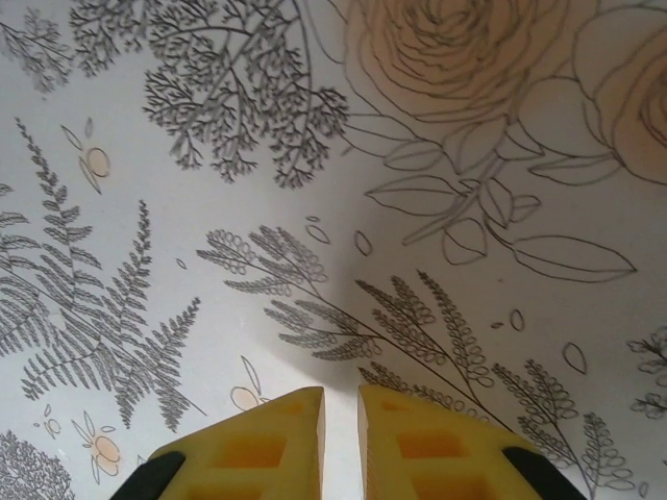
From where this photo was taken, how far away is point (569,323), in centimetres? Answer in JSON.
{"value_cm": 7.8}
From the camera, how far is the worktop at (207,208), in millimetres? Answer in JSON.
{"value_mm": 97}
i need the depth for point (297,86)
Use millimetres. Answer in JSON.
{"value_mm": 82}
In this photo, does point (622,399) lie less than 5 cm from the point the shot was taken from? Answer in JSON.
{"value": false}
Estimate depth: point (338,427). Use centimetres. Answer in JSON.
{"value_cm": 10.4}
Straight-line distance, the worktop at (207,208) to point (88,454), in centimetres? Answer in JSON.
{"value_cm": 11.3}
